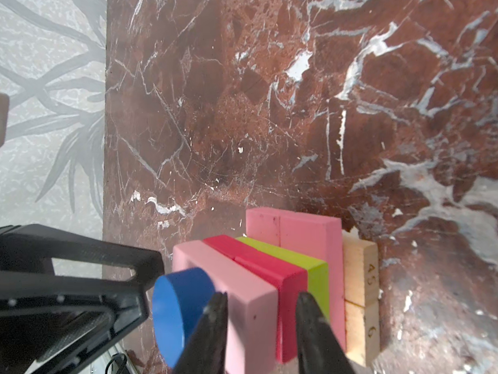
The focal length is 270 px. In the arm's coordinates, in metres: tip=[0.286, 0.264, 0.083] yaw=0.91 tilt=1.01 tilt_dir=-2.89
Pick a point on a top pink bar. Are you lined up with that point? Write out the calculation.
Top pink bar: pixel (304, 233)
Going straight down, the gripper lands at: (258, 304)
Offset right in the image ≈ -0.014 m, ignoring height (the point only appears right of the landing spot because of the viewpoint)
Offset up in the image ≈ 0.015 m
Image right, in the arm's axes = (cos(yaw), sin(yaw)) = (cos(0.91), sin(0.91)) = (0.614, 0.790)
Image up, in the arm's axes = (-sin(yaw), cos(yaw)) = (-0.790, 0.614)
Move = offset right × image right + offset up × image up = -0.014 × (0.614, 0.790) + 0.015 × (-0.790, 0.614) = (-0.020, -0.002) m
New position = tip + move = (0.286, 0.264) + (-0.020, -0.002) = (0.266, 0.262) m
Distance to move = √((-0.020)² + (-0.002)²) = 0.02010 m
Lined up (within 0.02 m)? 0.02010 ≥ 0.02, so no
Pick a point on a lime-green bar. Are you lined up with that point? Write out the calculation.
Lime-green bar: pixel (310, 263)
Going straight down, the gripper lands at: (258, 304)
Offset right in the image ≈ -0.004 m
Offset up in the image ≈ 0.006 m
Image right, in the arm's axes = (cos(yaw), sin(yaw)) = (cos(0.91), sin(0.91)) = (0.614, 0.790)
Image up, in the arm's axes = (-sin(yaw), cos(yaw)) = (-0.790, 0.614)
Move = offset right × image right + offset up × image up = -0.004 × (0.614, 0.790) + 0.006 × (-0.790, 0.614) = (-0.007, 0.001) m
New position = tip + move = (0.286, 0.264) + (-0.007, 0.001) = (0.279, 0.265) m
Distance to move = √((-0.007)² + 0.001²) = 0.007 m
Lined up (within 0.02 m)? 0.007 < 0.02, so yes
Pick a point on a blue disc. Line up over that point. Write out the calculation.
Blue disc: pixel (183, 294)
Going straight down, the gripper lands at: (258, 304)
Offset right in the image ≈ -0.020 m
Offset up in the image ≈ 0.002 m
Image right, in the arm's axes = (cos(yaw), sin(yaw)) = (cos(0.91), sin(0.91)) = (0.614, 0.790)
Image up, in the arm's axes = (-sin(yaw), cos(yaw)) = (-0.790, 0.614)
Move = offset right × image right + offset up × image up = -0.020 × (0.614, 0.790) + 0.002 × (-0.790, 0.614) = (-0.014, -0.015) m
New position = tip + move = (0.286, 0.264) + (-0.014, -0.015) = (0.272, 0.249) m
Distance to move = √((-0.014)² + (-0.015)²) = 0.021 m
Lined up before the move (within 0.02 m)? 0.021 ≥ 0.02, so no
